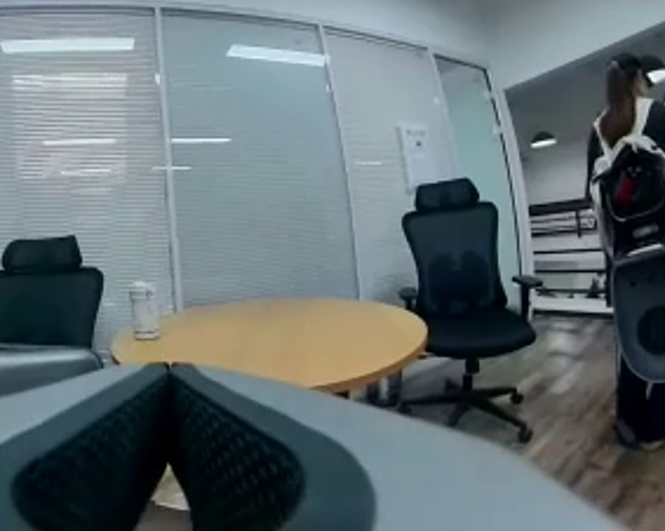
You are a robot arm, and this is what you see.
Prompt: How far off is point (27, 111) from whoever took this picture? (Unit: centimetres)
Response: 109 cm.

Prompt: Depth-wise, which is further back, point (90, 146) or point (379, 210)?
Response: Point (379, 210).

Prompt: Please report the distance between the lens and point (17, 83). (Unit: centimetres)
Response: 104 cm.

Prompt: distance camera point (471, 337)
(Unit: centimetres)
Response: 165 cm.

Prompt: At what distance from the camera does point (111, 123) appear? (Unit: centimetres)
Response: 134 cm.

Prompt: Along the viewing direction, how far away is point (116, 99)? (Unit: centimetres)
Response: 134 cm.

Prompt: Can you estimate how far point (116, 99) is from point (27, 111)? (Unit: centimetres)
Response: 45 cm.

